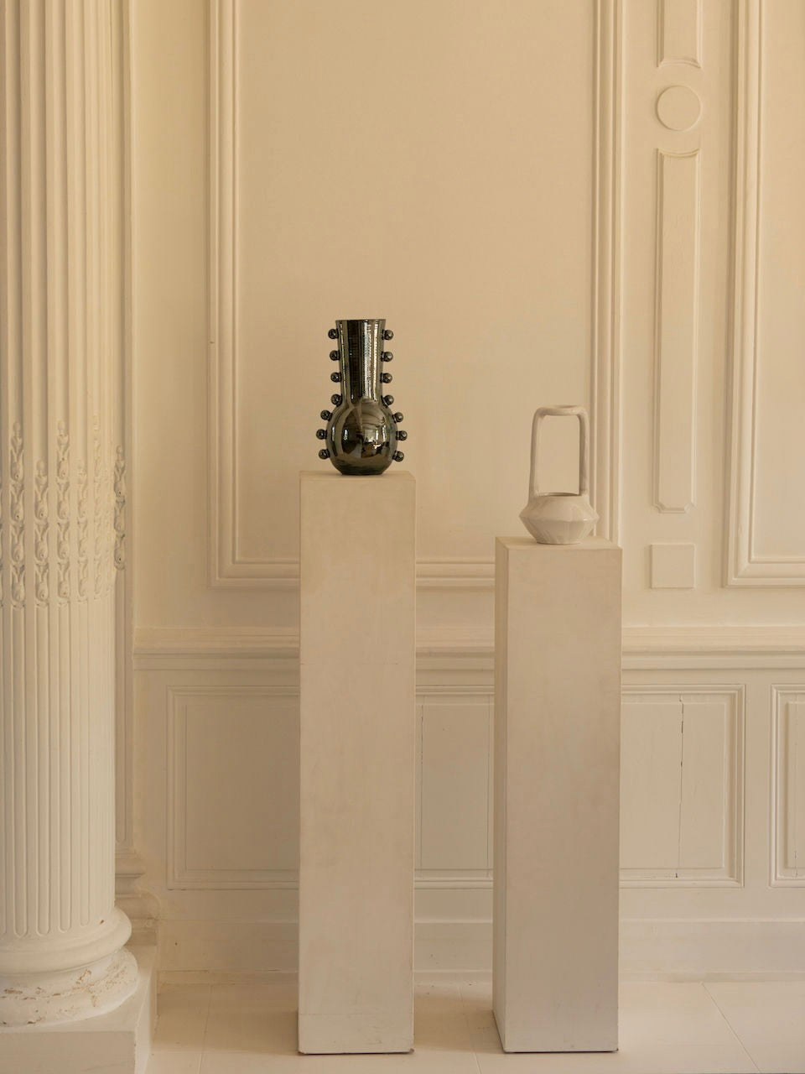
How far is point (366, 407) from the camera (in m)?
2.777
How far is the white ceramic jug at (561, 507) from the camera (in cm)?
279.3
